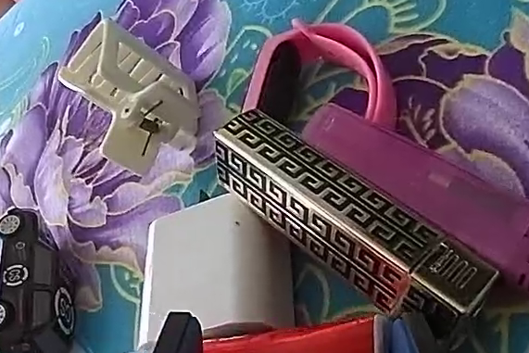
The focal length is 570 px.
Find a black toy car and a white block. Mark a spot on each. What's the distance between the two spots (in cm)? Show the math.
Black toy car: pixel (27, 293), depth ≈ 19.2 cm
White block: pixel (215, 265), depth ≈ 14.6 cm
Difference across the image ≈ 8.0 cm
Depth difference = 19.2 - 14.6 = 4.6 cm
Distance = √(difference across the image² + depth difference²) = √(8.0² + 4.6²) = 9.2 cm
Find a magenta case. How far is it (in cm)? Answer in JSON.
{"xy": [440, 195], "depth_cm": 13.0}
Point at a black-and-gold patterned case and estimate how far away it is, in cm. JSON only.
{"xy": [347, 212], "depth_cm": 12.7}
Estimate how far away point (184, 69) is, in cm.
24.1
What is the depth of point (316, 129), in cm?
15.0
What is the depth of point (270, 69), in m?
0.181
